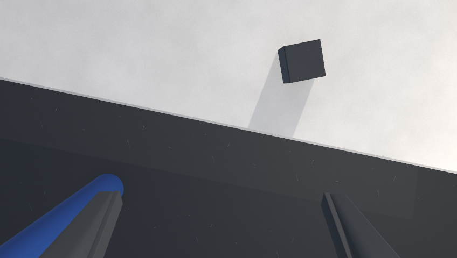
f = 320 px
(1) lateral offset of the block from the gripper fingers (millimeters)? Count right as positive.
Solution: +52
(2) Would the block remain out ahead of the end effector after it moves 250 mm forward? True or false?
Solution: false
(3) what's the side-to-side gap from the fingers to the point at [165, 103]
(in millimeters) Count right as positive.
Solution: -45
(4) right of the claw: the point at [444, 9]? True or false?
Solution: true
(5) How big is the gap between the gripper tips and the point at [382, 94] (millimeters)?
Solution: 186
